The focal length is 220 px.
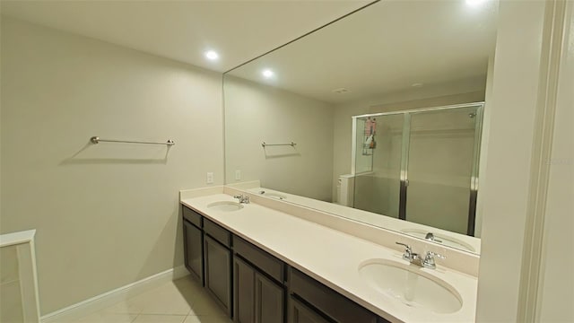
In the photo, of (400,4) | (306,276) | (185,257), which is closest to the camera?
(306,276)

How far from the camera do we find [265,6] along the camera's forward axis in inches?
54.4

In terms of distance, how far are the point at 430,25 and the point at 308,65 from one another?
100cm

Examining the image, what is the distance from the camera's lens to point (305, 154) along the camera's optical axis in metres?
2.21

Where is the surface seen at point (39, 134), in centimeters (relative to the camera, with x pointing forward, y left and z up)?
(162, 187, 21)

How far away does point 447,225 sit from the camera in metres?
1.29

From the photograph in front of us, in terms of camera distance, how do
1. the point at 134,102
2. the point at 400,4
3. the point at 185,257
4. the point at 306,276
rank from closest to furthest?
the point at 306,276 < the point at 400,4 < the point at 134,102 < the point at 185,257

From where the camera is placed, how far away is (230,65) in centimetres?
238

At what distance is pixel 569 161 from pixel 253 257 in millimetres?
1419

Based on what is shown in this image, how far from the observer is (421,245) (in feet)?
3.95

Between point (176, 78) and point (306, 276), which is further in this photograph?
point (176, 78)

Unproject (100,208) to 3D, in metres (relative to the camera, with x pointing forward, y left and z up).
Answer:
(1.91, 1.65, -0.42)

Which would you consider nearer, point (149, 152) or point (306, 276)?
point (306, 276)

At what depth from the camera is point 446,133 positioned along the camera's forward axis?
1350 mm

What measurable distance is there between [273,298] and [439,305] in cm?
83

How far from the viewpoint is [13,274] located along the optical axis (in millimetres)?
1217

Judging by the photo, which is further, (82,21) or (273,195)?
(273,195)

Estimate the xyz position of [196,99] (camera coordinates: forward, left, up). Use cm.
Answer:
(243, 101, 70)

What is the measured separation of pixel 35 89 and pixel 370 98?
251 centimetres

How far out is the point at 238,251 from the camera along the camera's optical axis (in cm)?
157

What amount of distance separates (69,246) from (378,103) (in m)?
2.73

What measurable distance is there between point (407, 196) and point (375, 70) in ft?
3.19

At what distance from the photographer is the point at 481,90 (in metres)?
1.14
